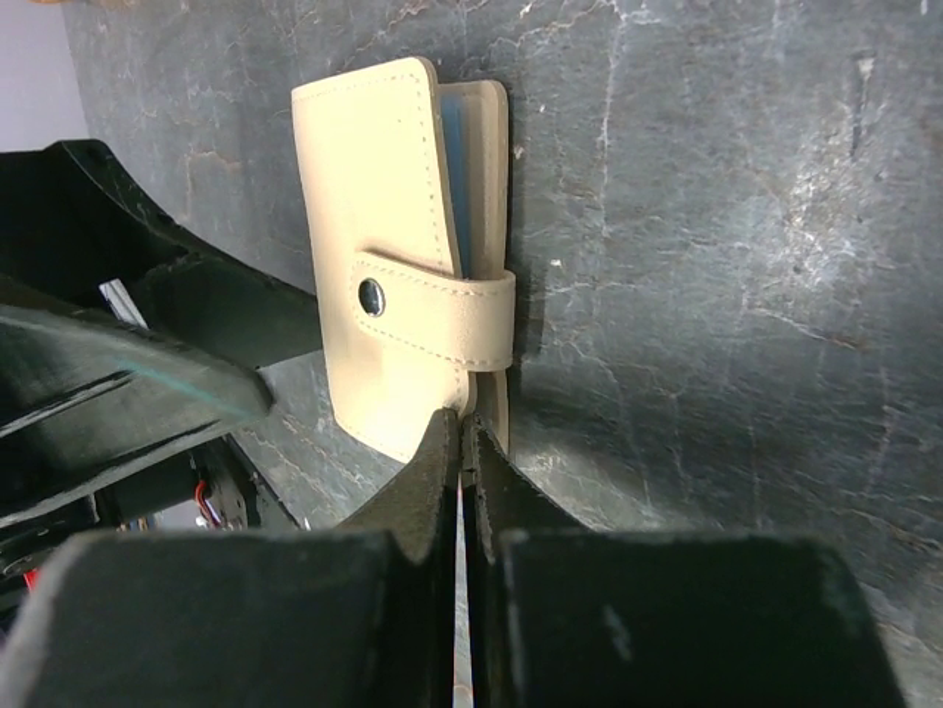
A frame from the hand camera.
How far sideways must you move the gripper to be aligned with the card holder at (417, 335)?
1.0 cm left
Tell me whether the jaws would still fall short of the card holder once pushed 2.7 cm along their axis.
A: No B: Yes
A: No
